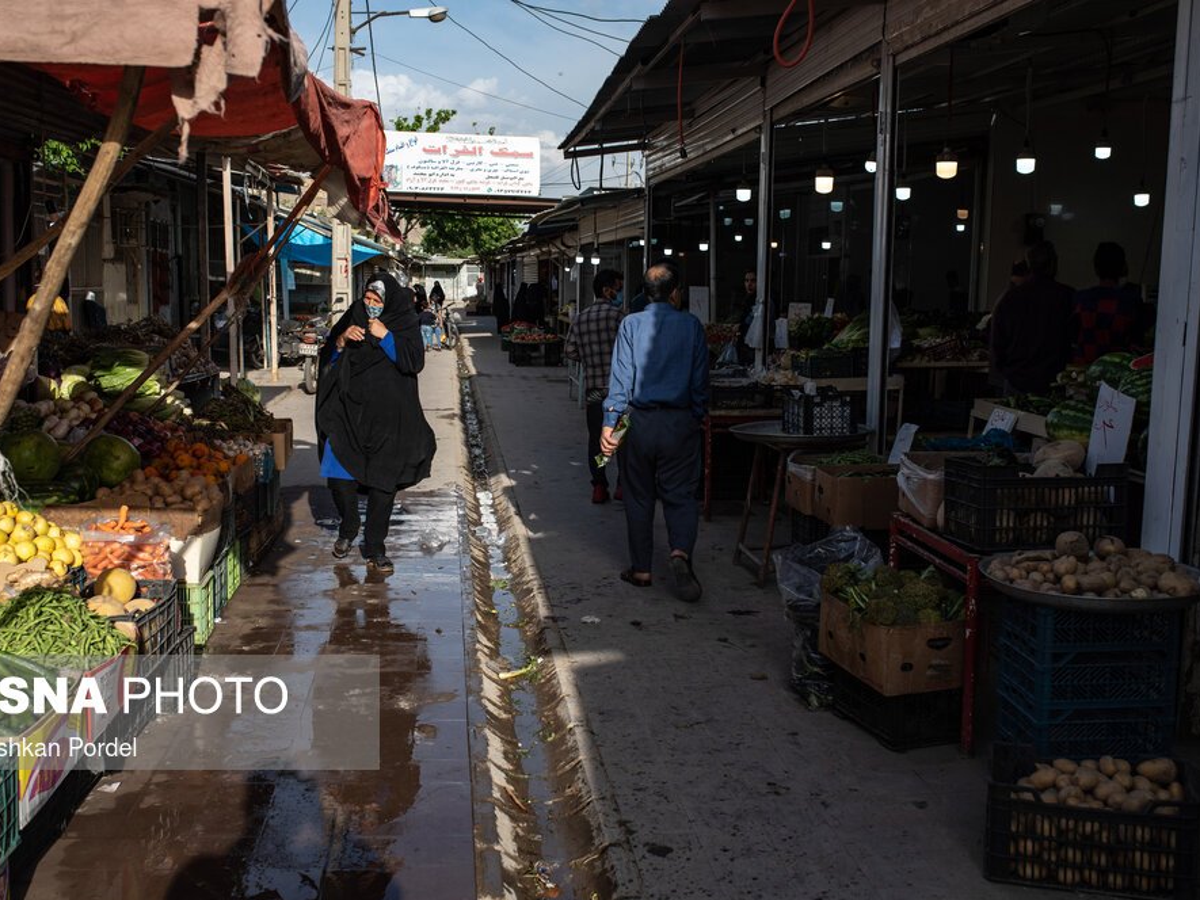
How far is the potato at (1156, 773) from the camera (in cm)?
372.5
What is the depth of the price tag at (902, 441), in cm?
657.0
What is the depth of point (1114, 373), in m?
6.223
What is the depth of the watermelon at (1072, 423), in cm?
577.3
